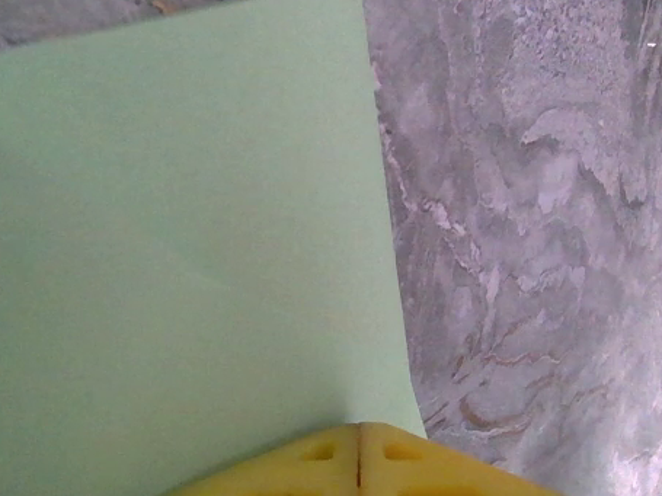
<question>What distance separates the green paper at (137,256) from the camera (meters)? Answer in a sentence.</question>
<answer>The camera sees the green paper at (137,256) at a depth of 0.060 m.</answer>
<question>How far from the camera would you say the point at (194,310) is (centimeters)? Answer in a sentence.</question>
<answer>The point at (194,310) appears at a camera distance of 6.7 cm.</answer>
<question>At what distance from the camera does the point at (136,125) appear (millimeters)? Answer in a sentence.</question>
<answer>The point at (136,125) appears at a camera distance of 57 mm.</answer>
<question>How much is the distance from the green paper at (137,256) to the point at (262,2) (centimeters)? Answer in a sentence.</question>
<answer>The direct distance between the green paper at (137,256) and the point at (262,2) works out to 3.2 cm.</answer>
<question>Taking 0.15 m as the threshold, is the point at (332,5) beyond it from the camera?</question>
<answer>No.</answer>
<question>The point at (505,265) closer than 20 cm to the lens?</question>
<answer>Yes.</answer>
